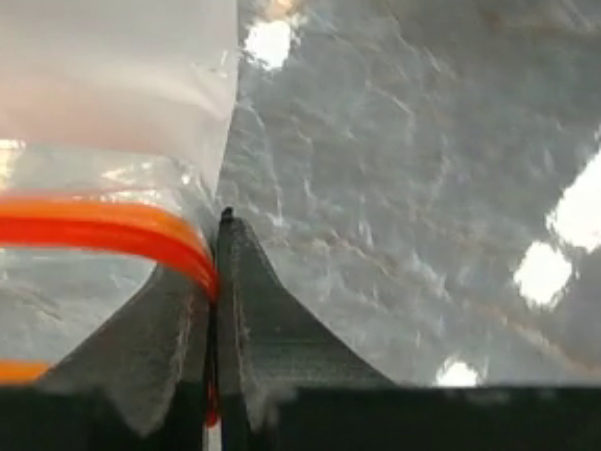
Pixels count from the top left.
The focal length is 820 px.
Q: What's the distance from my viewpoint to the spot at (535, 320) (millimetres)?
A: 213 mm
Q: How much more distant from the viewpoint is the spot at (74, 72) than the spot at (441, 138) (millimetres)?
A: 32 mm
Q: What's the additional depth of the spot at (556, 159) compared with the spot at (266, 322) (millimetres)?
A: 94 mm
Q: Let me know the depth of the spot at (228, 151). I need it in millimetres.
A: 226 mm
